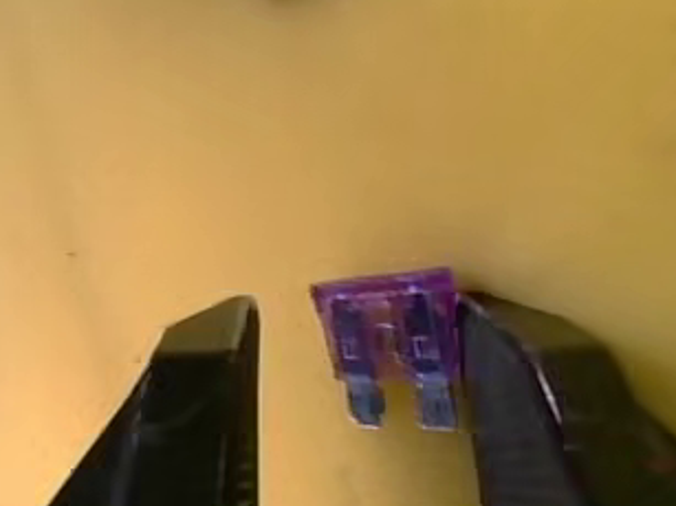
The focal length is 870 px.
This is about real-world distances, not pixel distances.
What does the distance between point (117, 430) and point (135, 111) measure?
0.075 metres

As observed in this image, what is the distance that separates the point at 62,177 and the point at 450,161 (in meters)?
0.081

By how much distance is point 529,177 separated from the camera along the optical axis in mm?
92

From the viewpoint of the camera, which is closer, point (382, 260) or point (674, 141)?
point (674, 141)

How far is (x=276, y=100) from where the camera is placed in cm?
11.4

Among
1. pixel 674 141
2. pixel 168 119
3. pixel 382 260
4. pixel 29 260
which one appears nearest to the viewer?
pixel 674 141

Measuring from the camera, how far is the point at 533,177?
9.1cm

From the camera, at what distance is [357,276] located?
0.106m

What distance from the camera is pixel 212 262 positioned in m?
0.124

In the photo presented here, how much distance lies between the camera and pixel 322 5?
0.357ft

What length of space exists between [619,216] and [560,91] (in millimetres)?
14

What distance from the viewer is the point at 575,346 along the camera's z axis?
7.9 centimetres

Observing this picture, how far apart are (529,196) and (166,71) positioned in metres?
0.063

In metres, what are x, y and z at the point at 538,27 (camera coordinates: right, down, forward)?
(0.020, -0.023, 0.090)

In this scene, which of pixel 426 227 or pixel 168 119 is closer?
pixel 426 227

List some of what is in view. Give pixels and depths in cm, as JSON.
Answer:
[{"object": "purple fuse", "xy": [393, 337], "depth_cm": 10.0}]

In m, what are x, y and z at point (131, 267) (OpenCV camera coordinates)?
(-0.033, 0.002, 0.137)

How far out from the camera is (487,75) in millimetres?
94
